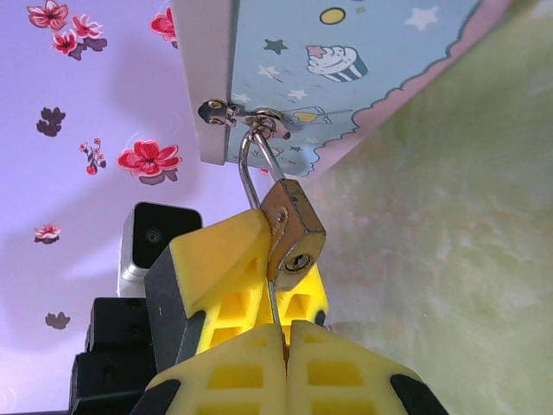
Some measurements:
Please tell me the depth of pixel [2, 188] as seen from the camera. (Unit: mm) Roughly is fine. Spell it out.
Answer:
six hundred eleven millimetres
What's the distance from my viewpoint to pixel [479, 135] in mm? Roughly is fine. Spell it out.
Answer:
one hundred twenty-three millimetres
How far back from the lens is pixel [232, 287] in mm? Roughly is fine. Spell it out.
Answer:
one hundred seven millimetres
